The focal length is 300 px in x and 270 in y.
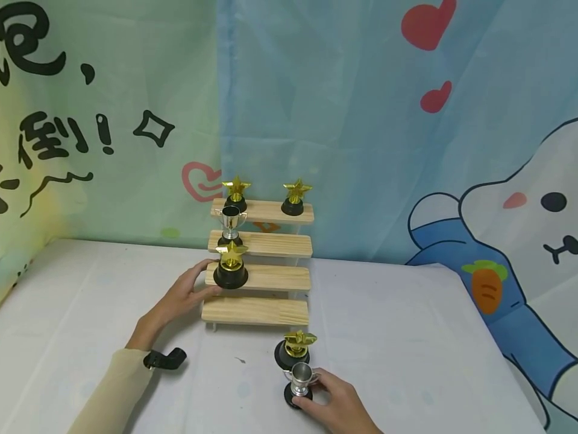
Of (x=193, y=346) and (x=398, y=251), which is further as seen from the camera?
(x=398, y=251)

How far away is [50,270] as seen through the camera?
2.006ft

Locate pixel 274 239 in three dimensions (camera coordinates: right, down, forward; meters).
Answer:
(-0.030, 0.049, 0.600)

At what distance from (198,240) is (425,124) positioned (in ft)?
1.765

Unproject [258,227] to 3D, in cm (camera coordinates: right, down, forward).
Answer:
(-7.0, 2.6, 68.9)

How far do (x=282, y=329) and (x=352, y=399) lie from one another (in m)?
0.193

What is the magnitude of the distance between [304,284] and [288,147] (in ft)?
0.927

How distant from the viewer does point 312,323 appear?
0.626 metres

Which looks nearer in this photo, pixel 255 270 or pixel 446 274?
pixel 255 270

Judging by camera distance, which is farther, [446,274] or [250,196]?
[446,274]

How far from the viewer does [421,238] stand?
76.8cm

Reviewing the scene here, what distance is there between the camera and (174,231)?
2.267 feet

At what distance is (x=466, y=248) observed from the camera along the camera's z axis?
74.2 centimetres

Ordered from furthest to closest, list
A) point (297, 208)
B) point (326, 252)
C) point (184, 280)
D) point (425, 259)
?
point (425, 259) > point (326, 252) > point (297, 208) > point (184, 280)

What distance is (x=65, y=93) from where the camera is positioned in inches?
17.58

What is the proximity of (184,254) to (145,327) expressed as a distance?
0.246 meters

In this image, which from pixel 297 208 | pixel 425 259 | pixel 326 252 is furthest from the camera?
pixel 425 259

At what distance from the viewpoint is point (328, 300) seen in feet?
2.190

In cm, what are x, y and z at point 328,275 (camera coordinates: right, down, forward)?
(9.0, 15.4, 72.1)

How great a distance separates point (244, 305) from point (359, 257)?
348mm

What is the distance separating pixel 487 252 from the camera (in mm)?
725

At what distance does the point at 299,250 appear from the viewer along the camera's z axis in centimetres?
59.5

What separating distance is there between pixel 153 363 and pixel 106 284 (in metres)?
0.247
